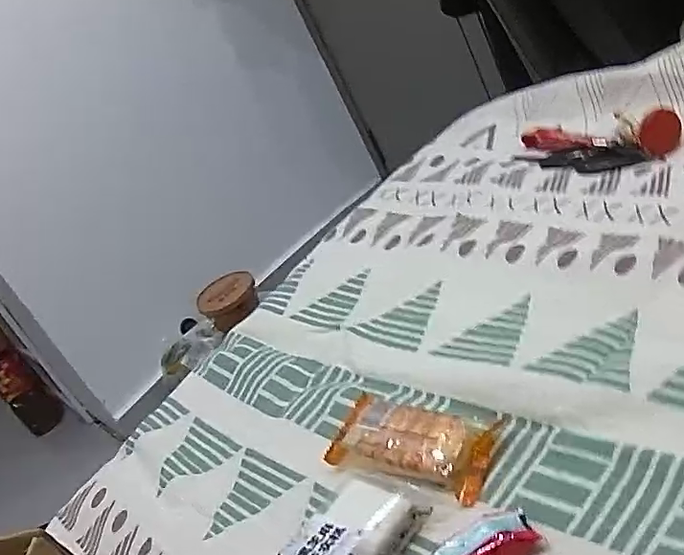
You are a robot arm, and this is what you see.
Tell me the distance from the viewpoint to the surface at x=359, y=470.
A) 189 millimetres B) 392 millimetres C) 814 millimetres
B)
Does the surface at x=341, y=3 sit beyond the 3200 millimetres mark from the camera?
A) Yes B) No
B)
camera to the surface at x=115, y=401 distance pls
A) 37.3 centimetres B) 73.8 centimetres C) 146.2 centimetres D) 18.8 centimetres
C)
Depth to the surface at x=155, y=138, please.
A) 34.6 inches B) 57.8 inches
B)
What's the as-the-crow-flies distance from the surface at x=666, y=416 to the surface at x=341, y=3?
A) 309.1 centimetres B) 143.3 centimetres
B)
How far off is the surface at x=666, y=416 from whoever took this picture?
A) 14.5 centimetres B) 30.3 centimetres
B)
